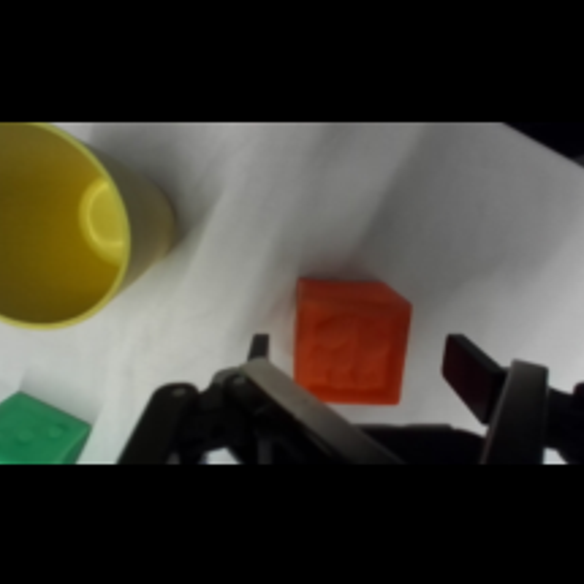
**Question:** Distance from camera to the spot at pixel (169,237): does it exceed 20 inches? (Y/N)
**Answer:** N

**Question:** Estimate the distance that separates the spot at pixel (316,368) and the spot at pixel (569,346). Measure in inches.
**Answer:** 6.9 inches

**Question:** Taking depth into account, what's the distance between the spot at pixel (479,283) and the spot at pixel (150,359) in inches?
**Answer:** 8.6 inches

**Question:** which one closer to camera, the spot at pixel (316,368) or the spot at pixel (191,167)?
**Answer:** the spot at pixel (316,368)

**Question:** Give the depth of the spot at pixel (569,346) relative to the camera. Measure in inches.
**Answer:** 8.4 inches

